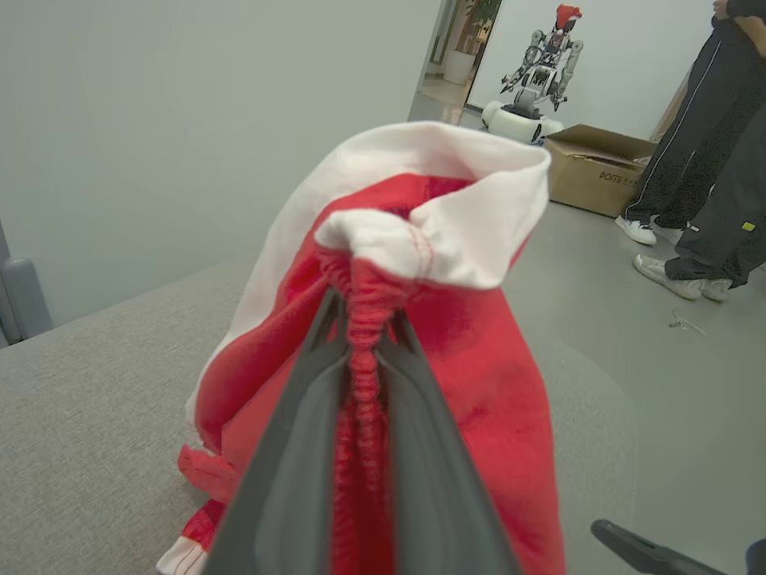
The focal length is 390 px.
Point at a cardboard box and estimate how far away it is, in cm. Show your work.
Position in the image: (594, 154)
Edges: (582, 208), (603, 129)
Size in pixels = √((603 - 582)² + (208 - 129)²) = 82 px
Real size ≈ 42.9 cm
Distance from the camera = focal length · real size / size in pixels = 390 · 42.9 / 82 = 204.0 cm
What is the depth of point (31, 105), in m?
0.506
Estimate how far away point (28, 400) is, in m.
0.285
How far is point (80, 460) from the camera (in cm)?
25.4
